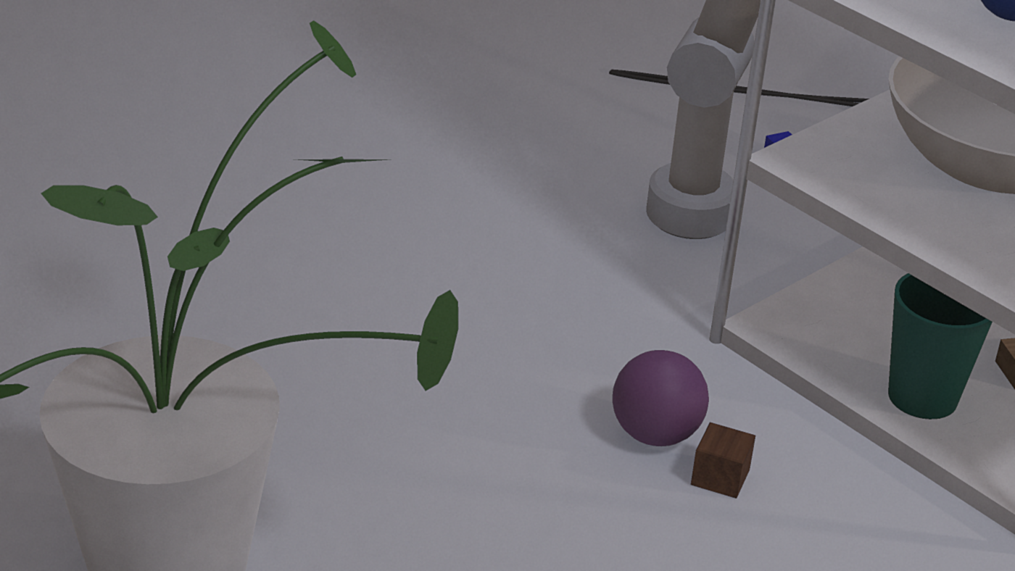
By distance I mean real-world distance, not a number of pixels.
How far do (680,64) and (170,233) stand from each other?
1.376ft

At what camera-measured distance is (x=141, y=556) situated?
1.171 metres

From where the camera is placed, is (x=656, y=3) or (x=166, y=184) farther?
(x=656, y=3)

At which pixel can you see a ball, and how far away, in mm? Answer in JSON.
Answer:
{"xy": [660, 398], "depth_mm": 1335}

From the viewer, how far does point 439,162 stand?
166.5 cm

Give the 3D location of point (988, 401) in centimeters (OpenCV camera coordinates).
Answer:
(34.5, 8.3, 141.9)

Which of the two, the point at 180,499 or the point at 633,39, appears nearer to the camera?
the point at 180,499

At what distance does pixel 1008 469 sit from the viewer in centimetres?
135.7

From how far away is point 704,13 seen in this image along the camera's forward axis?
150.3cm

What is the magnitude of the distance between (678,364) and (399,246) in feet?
0.996

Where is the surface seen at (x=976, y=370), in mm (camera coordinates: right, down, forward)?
(343, 62, 1447)

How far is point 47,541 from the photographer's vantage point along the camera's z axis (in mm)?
1262

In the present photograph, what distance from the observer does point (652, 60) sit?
183.5cm

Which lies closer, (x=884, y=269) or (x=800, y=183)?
(x=800, y=183)

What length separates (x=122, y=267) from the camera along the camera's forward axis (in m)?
1.513

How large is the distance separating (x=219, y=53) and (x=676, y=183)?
467mm

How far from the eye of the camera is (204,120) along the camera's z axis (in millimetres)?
1697

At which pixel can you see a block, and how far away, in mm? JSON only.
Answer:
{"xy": [723, 460], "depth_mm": 1323}

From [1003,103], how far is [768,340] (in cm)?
31.8
